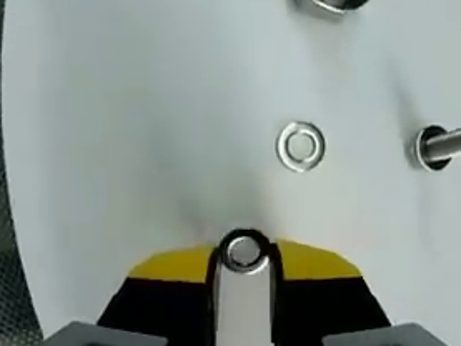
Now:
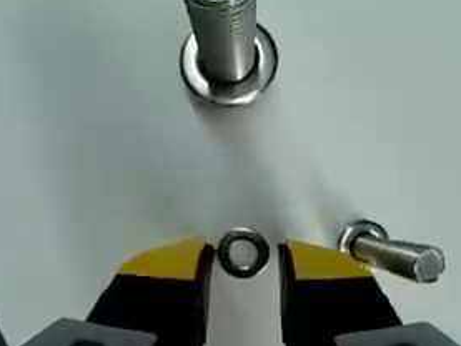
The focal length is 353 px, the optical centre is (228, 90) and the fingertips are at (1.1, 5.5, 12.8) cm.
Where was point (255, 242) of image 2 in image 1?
[315, 140]
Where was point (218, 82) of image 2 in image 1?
out of view
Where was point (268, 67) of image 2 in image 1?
out of view
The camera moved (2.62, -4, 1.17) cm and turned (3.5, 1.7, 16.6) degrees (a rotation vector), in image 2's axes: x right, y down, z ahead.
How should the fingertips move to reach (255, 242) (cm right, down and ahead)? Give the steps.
Same point in image 1: (315, 140)
Lens distortion: too large to triangulate
Estimated depth ≈ 12.8 cm
Right of the camera ≈ 1.0 cm
Down from the camera ≈ 5.9 cm
From the fingertips = (right, down, depth) - fingertips = (1.0, 5.9, 12.8) - (1.1, 5.5, 12.8) = (-0.1, 0.4, 0.0) cm
Is that point where the fingertips would close? yes
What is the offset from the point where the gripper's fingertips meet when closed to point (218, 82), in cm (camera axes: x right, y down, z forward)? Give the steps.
Same point in image 1: out of view, so can't triangulate
Estimated depth ≈ 13.3 cm
Right of the camera = (x - centre x) × depth / focal length = (218 - 228) × 13.3 / 353 = -0.4 cm
Down from the camera = (y - centre y) × depth / focal length = (82 - 90) × 13.3 / 353 = -0.3 cm
From the fingertips = (right, down, depth) - fingertips = (-0.4, -0.3, 13.3) - (1.1, 5.5, 12.8) = (-1.5, -5.8, 0.5) cm
Is that point where the fingertips would close? no
